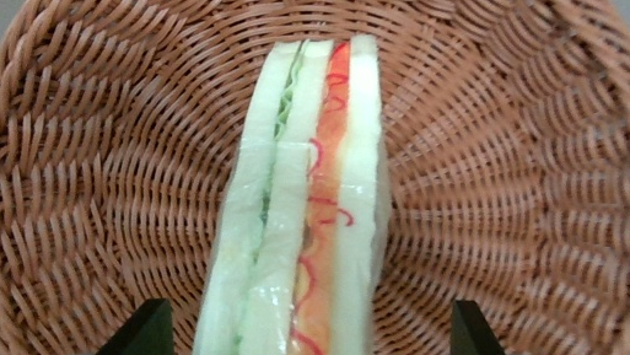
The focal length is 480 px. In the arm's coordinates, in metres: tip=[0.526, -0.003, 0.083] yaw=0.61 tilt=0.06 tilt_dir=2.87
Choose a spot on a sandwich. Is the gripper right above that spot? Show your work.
Sandwich: pixel (305, 247)
Where the gripper would land: (315, 307)
Error right in the image ≈ -0.001 m
Error up in the image ≈ 0.027 m
Image right, in the arm's axes = (cos(yaw), sin(yaw)) = (cos(0.61), sin(0.61)) = (0.820, 0.573)
Image up, in the arm's axes = (-sin(yaw), cos(yaw)) = (-0.573, 0.820)
Move = error right × image right + error up × image up = -0.001 × (0.820, 0.573) + 0.027 × (-0.573, 0.820) = (-0.016, 0.022) m
Goal = tip + move = (0.526, -0.003) + (-0.016, 0.022) = (0.510, 0.019) m
Distance to move = √((-0.016)² + 0.022²) = 0.027 m
Lined up (within 0.02 m)? 0.027 ≥ 0.02, so no
